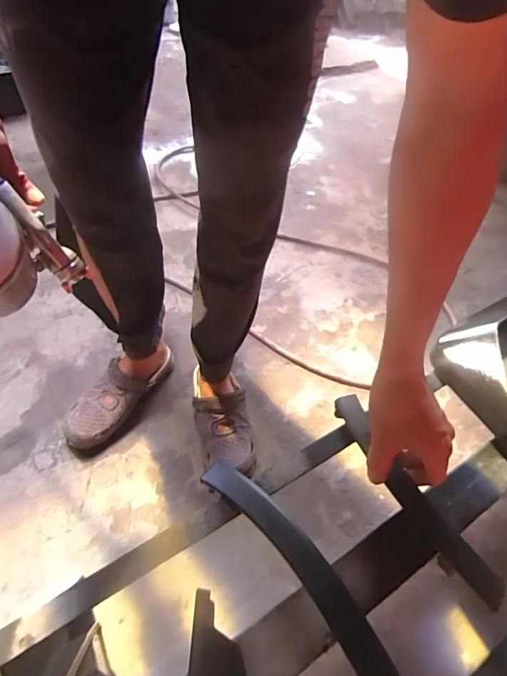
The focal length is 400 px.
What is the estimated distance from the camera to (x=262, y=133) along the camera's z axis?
1.537 ft

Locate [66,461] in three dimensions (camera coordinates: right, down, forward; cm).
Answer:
(-35.0, 23.0, 78.1)

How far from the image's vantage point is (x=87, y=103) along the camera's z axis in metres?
0.480

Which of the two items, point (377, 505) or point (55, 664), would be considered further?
point (377, 505)

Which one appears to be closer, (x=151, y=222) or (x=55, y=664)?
(x=55, y=664)

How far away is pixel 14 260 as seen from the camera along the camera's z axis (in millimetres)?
273

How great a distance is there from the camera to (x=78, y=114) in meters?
0.483

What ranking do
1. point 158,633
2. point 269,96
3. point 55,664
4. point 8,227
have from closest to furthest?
point 8,227, point 269,96, point 55,664, point 158,633

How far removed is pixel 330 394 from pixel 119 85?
2.267 ft

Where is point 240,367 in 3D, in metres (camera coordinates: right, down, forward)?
(-0.027, 0.064, 0.906)

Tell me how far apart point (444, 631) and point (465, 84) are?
30.25 inches

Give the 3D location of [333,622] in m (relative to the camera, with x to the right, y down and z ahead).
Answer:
(0.070, 0.243, 0.353)

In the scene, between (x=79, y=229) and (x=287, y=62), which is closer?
(x=287, y=62)

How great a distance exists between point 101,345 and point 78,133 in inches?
20.81

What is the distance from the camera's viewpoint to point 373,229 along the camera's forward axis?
50.15 inches

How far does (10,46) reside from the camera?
44.5 centimetres

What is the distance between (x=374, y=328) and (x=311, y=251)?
12.54 inches

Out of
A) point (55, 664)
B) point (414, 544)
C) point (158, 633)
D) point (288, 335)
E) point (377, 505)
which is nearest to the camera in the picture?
point (414, 544)

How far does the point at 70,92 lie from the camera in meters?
0.469

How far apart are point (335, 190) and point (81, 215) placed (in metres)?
1.022

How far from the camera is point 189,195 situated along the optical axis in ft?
4.295

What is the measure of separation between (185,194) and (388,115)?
3.966ft

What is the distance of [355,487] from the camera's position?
0.784 metres
